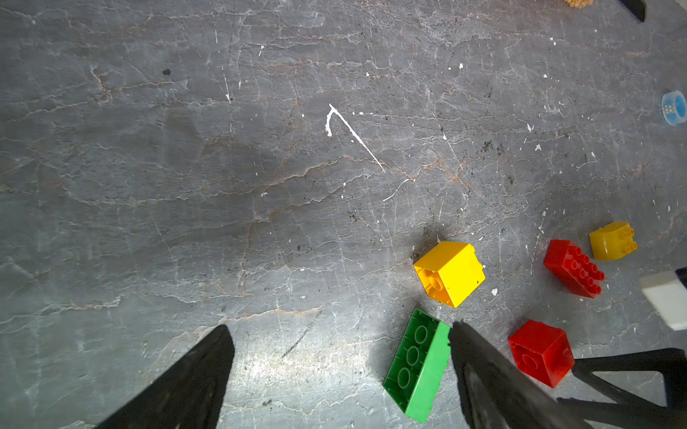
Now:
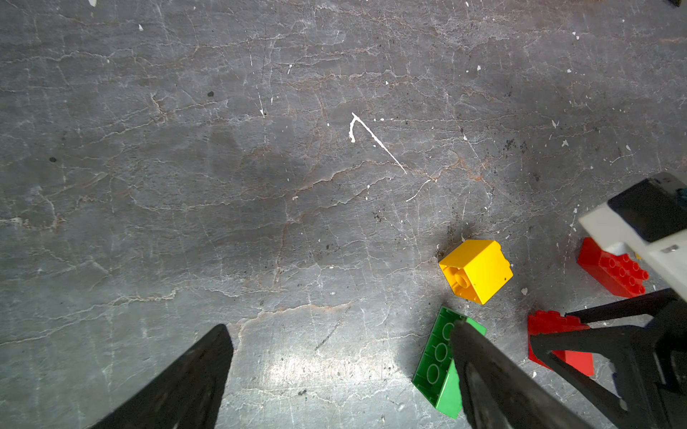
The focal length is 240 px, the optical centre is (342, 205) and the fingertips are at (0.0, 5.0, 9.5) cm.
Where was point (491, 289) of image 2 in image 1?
[465, 292]
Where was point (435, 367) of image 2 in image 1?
[406, 371]
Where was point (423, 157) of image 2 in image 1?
[402, 156]
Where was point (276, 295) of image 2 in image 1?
[240, 300]
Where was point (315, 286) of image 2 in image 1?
[283, 290]
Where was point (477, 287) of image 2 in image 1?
[451, 290]
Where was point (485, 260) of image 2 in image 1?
[459, 263]
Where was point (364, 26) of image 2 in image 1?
[345, 10]
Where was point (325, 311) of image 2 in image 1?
[294, 316]
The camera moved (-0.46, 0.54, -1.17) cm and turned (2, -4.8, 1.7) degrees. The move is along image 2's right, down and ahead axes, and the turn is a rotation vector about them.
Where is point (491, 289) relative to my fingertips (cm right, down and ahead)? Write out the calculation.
In image 1: (465, 292)
Lens distortion: small
With the camera's turn undone = (465, 292) rotated by (-2, 4.8, -1.7) degrees = (496, 302)
Shift in y = 302 − 289 = 13 px
Pixels from centre = 302 − 205 = 97 px
Depth = (focal length × move down − pixels from centre × move ahead) / shift = (240 × 0.54 − 97 × (-1.17)) / 13 = (129.6 − (-113.49)) / 13 = 243.09 / 13 = 18.7 cm
Right of the camera ≈ 11.7 cm
Down from the camera ≈ 6.2 cm
Offset = (right, down, depth) − fingertips = (11.7, 6.2, 18.7) − (0.0, 5.0, 9.5) = (11.7, 1.2, 9.2) cm
Is that point where the fingertips would close? no
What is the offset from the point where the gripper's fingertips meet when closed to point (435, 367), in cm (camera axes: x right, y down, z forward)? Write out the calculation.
In image 1: (406, 371)
Lens distortion: small
With the camera's turn undone = (406, 371) rotated by (-2, 4.8, -1.7) degrees = (435, 386)
Shift in y = 386 − 367 = 19 px
Pixels from centre = 386 − 205 = 181 px
Depth = (focal length × move down − pixels from centre × move ahead) / shift = (240 × 0.54 − 181 × (-1.17)) / 19 = (129.6 − (-211.77)) / 19 = 341.37 / 19 = 18.0 cm
Right of the camera ≈ 7.0 cm
Down from the camera ≈ 11.4 cm
Offset = (right, down, depth) − fingertips = (7.0, 11.4, 18.0) − (0.0, 5.0, 9.5) = (7.0, 6.4, 8.5) cm
Is that point where the fingertips would close? no
